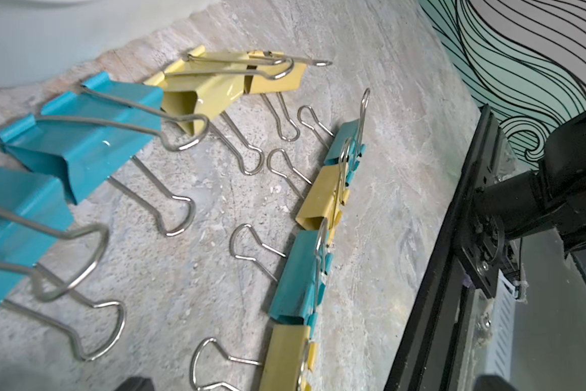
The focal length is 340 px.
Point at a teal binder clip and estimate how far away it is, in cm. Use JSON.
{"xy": [88, 132], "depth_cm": 12.1}
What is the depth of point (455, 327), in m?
0.294
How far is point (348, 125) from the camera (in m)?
0.264
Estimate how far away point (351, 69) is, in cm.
32.2
